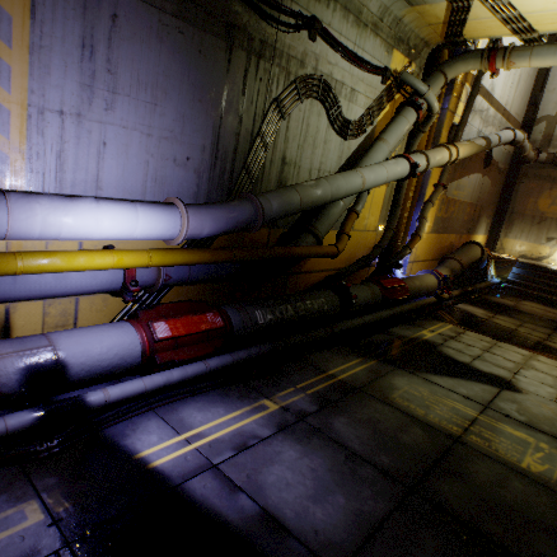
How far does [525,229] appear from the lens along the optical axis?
813 inches

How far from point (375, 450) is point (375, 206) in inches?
311

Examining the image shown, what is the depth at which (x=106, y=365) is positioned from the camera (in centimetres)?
484

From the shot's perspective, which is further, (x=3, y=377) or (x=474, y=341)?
(x=474, y=341)

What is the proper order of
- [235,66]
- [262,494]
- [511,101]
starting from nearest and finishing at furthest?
[262,494], [235,66], [511,101]

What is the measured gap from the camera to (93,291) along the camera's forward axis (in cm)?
509

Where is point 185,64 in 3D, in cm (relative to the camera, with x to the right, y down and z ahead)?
(-139, -316, 589)

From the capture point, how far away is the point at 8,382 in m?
4.03

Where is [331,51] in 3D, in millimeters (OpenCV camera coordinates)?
(1048, -4599, 8274)

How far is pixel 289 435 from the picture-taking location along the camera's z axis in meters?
4.98

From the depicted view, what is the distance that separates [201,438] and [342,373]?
3.07 meters

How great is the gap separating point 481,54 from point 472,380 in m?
8.33

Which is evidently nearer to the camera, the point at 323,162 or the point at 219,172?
the point at 219,172

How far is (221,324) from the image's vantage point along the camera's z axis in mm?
6231

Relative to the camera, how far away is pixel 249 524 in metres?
3.60

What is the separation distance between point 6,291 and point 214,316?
281cm

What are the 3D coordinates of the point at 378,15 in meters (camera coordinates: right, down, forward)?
(2.19, -5.82, 9.10)

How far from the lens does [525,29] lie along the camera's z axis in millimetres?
9291

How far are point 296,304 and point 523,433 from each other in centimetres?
404

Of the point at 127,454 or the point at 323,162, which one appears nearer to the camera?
the point at 127,454

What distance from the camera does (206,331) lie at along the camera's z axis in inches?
237

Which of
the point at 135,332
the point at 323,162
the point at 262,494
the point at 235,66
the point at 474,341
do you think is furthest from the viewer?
the point at 474,341

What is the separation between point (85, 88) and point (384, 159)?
6.84m
